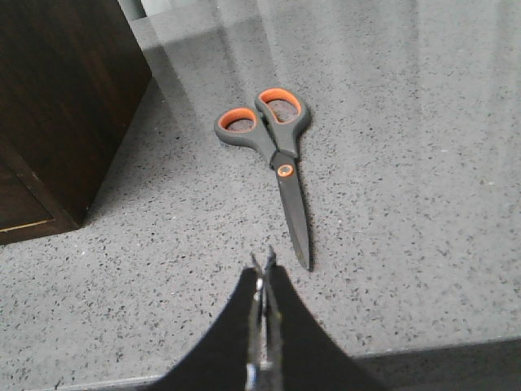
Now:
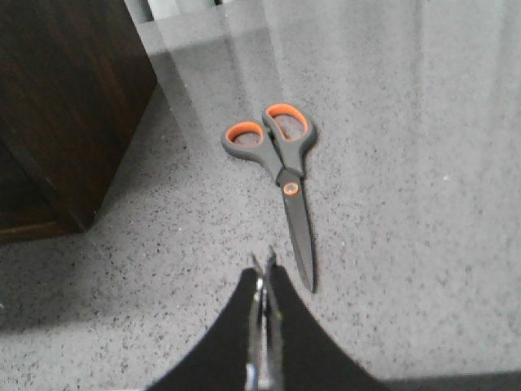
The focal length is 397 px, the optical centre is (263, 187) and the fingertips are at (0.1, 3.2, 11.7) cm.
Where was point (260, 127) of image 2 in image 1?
[253, 112]
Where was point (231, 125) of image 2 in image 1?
[224, 112]
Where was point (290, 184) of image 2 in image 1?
[284, 166]
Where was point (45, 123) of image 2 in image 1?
[32, 118]
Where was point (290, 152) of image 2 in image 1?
[283, 135]
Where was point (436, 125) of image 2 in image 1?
[433, 100]
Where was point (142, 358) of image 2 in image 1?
[137, 347]
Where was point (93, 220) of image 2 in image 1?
[86, 215]
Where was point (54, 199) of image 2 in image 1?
[45, 196]
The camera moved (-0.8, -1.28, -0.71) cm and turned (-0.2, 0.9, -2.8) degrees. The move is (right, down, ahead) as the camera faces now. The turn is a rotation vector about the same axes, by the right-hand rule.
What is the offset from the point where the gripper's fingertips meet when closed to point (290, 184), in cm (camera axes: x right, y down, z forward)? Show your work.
Same point in image 1: (284, 166)
Lens distortion: small
Corrected for the turn = (284, 166) rotated by (0.2, -0.9, 2.8) degrees = (279, 166)
Shift in y = 166 - 184 = -18 px
Pixels from centre = 166 - 187 = -21 px
Depth = (focal length * move down - pixels from centre * move ahead) / shift = (397 * (-1.28) - (-21) * (-0.71)) / (-18) = (-508.16 - 14.91) / (-18) = -523.07 / (-18) = 29.1 cm
Right of the camera = (x - centre x) * depth / focal length = (290 - 263) * 29.1 / 397 = 2.0 cm
Down from the camera = (y - centre y) * depth / focal length = (184 - 187) * 29.1 / 397 = -0.2 cm
From the fingertips = (right, down, depth) - fingertips = (2.0, -0.2, 29.1) - (0.1, 3.2, 11.7) = (1.9, -3.4, 17.4) cm
Between the fingers? no
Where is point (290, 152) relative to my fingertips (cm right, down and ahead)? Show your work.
Same point in image 1: (283, 135)
Lens distortion: small
Corrected for the turn = (283, 135) rotated by (0.2, -0.9, 2.8) degrees = (279, 135)
Shift in y = 135 - 152 = -17 px
Pixels from centre = 135 - 187 = -52 px
Depth = (focal length * move down - pixels from centre * move ahead) / shift = (397 * (-1.28) - (-52) * (-0.71)) / (-17) = (-508.16 - 36.92) / (-17) = -545.08 / (-17) = 32.1 cm
Right of the camera = (x - centre x) * depth / focal length = (290 - 263) * 32.1 / 397 = 2.2 cm
Down from the camera = (y - centre y) * depth / focal length = (152 - 187) * 32.1 / 397 = -2.8 cm
From the fingertips = (right, down, depth) - fingertips = (2.2, -2.8, 32.1) - (0.1, 3.2, 11.7) = (2.1, -6.0, 20.4) cm
Between the fingers? no
